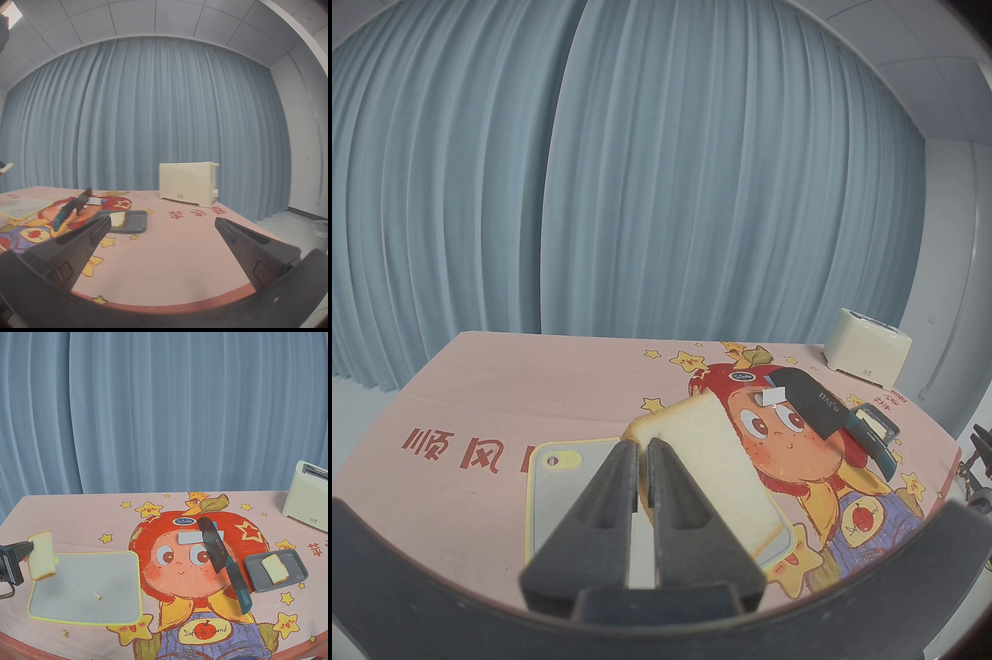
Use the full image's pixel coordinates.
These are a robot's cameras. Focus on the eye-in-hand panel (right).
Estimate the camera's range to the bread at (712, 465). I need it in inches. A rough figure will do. 3 in
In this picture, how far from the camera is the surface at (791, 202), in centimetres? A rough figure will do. 102 cm
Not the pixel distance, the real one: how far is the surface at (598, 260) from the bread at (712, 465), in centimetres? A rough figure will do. 94 cm
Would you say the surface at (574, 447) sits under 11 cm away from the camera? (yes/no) no
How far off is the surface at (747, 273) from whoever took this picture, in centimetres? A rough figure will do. 112 cm
